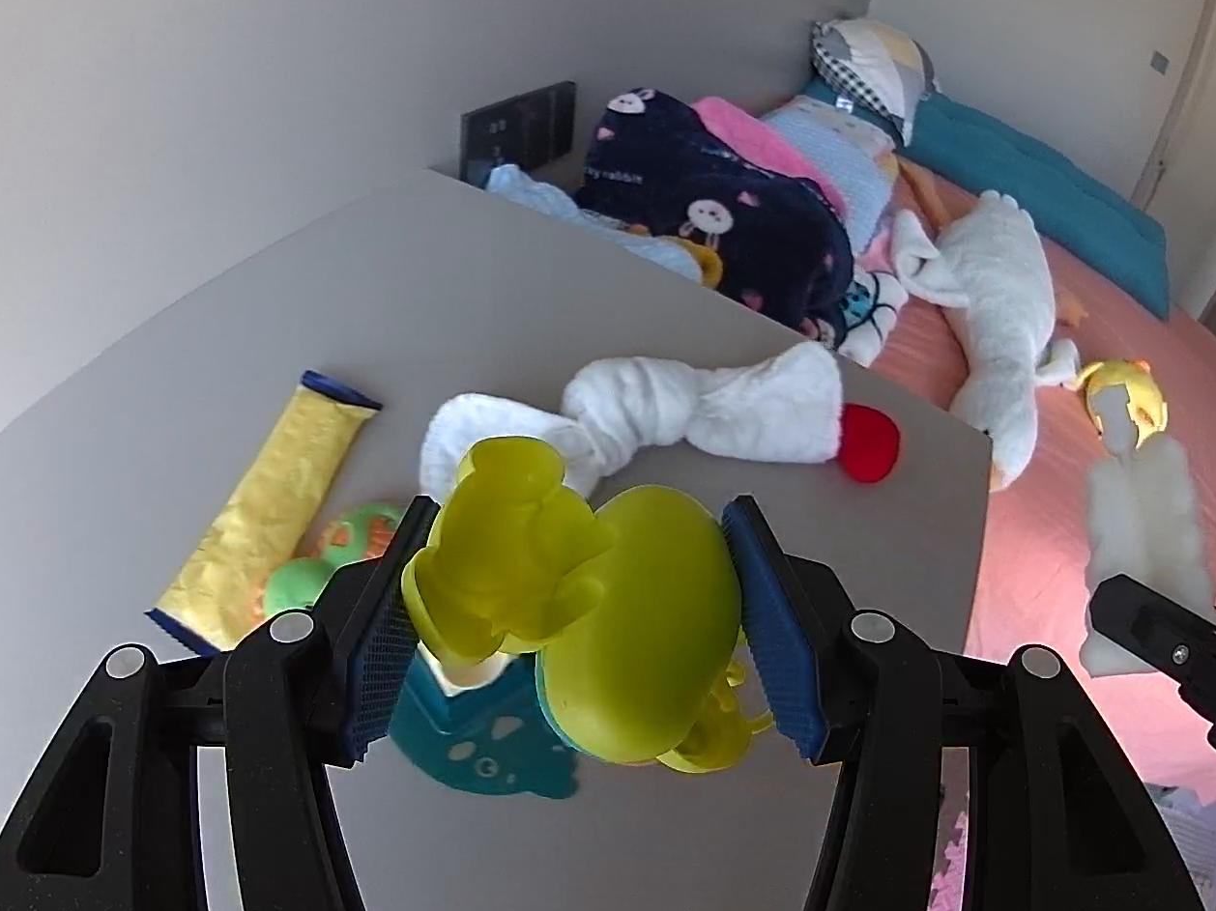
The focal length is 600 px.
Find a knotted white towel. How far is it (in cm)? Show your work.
Location: (774, 410)
Endpoints: (421, 453), (841, 391)
Span in the image = sqrt((841 - 421)**2 + (453 - 391)**2) = 425 px
Physical span ~ 20.1 cm
Distance from the camera = focal length * physical span / span in the image = 600 * 20.1 / 425 = 28.4 cm
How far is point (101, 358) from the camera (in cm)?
27.6
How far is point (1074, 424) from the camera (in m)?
0.784
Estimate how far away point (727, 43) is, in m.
0.917
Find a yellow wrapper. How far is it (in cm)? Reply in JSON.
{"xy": [280, 493], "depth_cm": 21.9}
